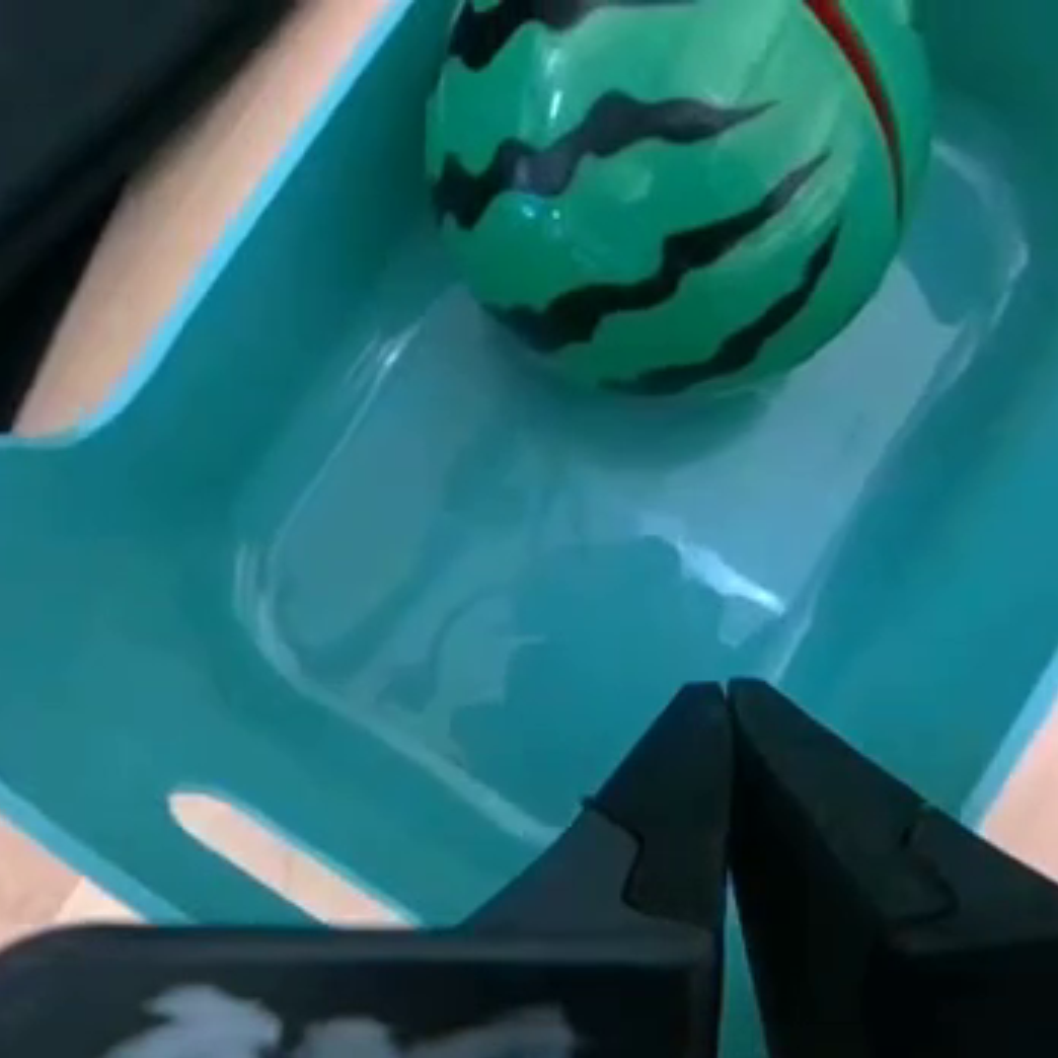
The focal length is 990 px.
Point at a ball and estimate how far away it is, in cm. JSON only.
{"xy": [676, 141], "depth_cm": 9.8}
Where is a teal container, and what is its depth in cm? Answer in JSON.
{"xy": [338, 594], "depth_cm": 14.8}
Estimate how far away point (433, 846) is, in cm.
13.8
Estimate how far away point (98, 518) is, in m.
0.117
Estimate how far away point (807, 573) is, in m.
0.152
